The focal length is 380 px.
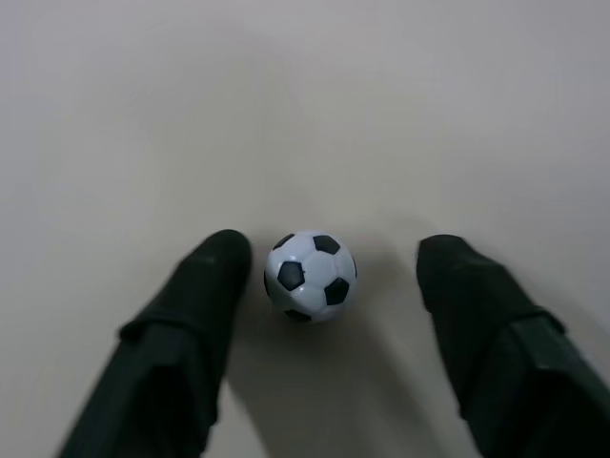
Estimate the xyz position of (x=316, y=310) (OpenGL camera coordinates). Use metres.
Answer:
(0.003, -0.018, -0.083)

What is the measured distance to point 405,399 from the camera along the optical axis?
3.33 inches

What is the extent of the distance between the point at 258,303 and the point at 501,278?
0.188 ft

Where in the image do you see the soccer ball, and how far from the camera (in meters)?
(310,277), 0.083 meters

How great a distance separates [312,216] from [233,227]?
0.02 meters

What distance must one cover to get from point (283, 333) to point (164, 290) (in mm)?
33

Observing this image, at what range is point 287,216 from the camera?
0.355ft

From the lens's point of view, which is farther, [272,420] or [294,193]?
[294,193]

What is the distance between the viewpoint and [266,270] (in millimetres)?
89

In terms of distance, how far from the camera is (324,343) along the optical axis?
0.304 ft

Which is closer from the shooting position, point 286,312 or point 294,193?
point 286,312

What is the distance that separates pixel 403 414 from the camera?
83 mm

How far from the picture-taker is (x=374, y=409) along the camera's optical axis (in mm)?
85

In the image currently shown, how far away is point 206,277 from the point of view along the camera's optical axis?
3.17 inches

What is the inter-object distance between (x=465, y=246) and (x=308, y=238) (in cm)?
4.0

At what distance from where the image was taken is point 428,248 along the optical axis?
3.85 inches

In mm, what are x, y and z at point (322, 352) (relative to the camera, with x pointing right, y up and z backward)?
(4, -30, -92)
